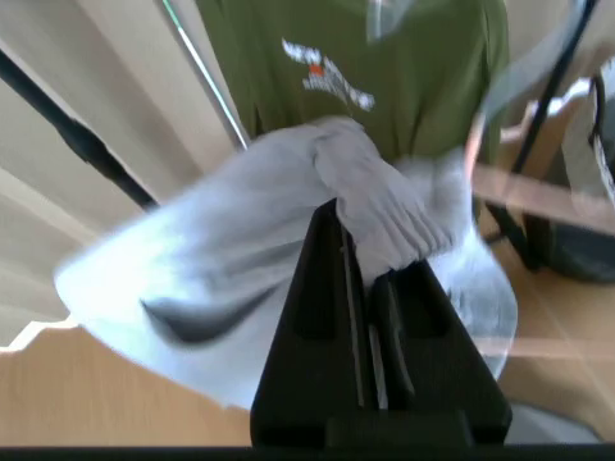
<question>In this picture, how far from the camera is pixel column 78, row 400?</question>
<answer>121.2 centimetres</answer>
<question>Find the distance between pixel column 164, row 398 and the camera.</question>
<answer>116.7 centimetres</answer>
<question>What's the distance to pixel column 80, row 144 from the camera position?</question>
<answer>48.5 centimetres</answer>
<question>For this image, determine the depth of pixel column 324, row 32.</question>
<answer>43.3 centimetres</answer>
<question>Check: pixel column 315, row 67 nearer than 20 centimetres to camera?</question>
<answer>No</answer>
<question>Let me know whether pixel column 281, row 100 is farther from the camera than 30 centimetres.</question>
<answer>Yes</answer>
